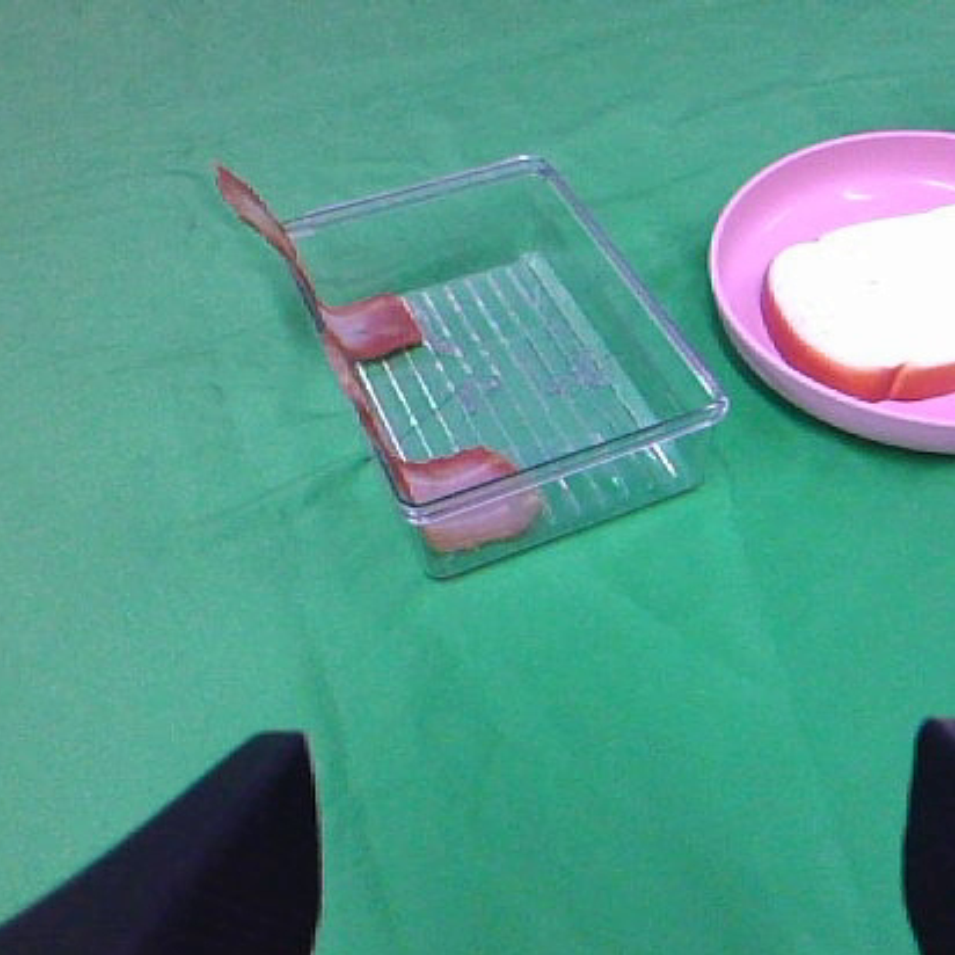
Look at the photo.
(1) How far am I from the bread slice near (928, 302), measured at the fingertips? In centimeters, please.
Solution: 42.9
